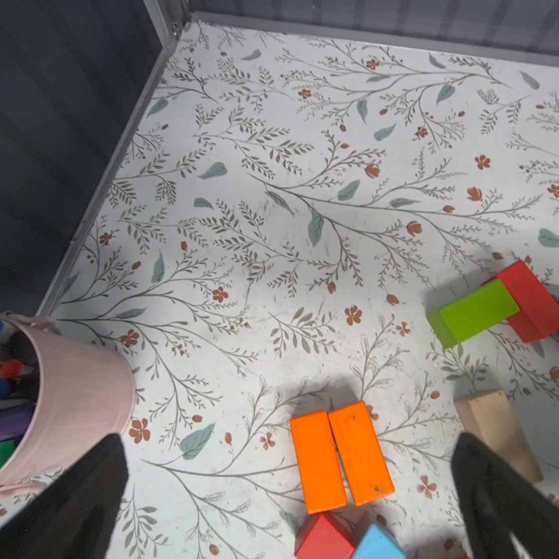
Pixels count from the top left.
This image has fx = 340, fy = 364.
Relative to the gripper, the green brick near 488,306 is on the right.
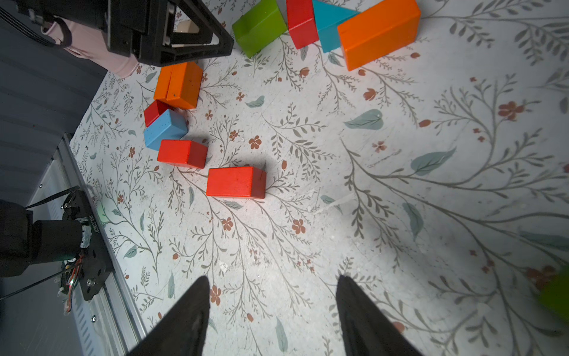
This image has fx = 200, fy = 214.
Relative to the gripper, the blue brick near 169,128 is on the left.
